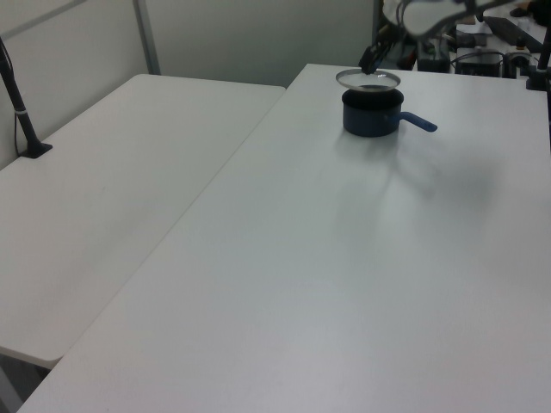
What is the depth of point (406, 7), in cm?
108.3
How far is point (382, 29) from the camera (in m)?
1.259
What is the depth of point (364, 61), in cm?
132.3
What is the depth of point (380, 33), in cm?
127.0
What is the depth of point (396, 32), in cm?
124.7
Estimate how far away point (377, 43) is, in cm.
128.8
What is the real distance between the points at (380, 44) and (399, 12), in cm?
10.4
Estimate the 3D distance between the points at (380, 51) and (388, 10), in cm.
11.4
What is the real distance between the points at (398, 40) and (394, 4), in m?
0.098
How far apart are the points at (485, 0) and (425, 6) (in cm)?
11.6
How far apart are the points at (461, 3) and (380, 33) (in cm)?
28.0
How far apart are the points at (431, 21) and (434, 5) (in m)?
0.032
